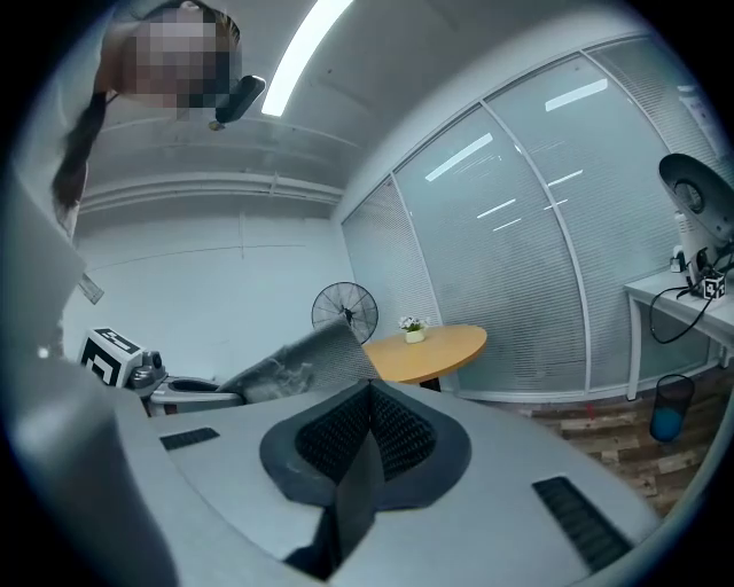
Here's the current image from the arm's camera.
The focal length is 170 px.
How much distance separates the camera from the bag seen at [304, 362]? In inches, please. Approximately 6.7 in
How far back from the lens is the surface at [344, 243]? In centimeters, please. Approximately 245.8 cm
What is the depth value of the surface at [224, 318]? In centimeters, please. Approximately 156.1 cm
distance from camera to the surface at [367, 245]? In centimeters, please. Approximately 210.0 cm
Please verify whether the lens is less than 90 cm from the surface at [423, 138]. No
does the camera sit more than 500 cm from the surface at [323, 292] No
